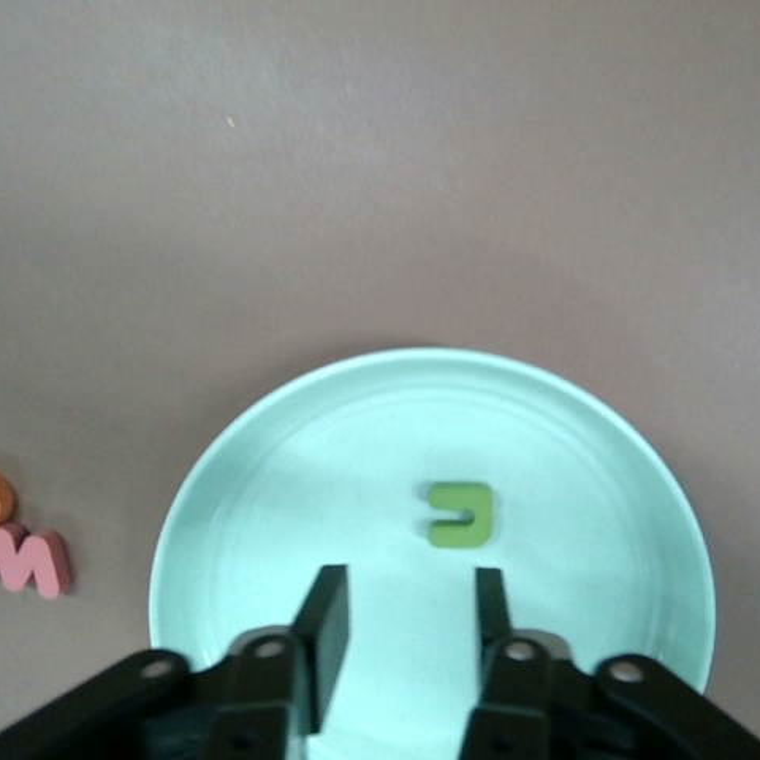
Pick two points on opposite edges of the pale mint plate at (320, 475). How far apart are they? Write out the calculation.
Physical span ~ 18.9 cm
Edges: (151, 628), (675, 482)
Apparent span = sqrt((675 - 151)**2 + (628 - 482)**2) = 544 px
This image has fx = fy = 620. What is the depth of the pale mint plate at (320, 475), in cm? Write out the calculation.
Depth = focal length * physical span / apparent span = 620 * 18.9 / 544 = 21.5 cm
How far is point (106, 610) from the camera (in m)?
0.24
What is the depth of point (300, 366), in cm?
23.0
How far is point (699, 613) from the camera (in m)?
0.21
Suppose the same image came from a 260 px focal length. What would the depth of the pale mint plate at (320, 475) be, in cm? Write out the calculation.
Depth = focal length * physical span / apparent span = 260 * 18.9 / 544 = 9.0 cm
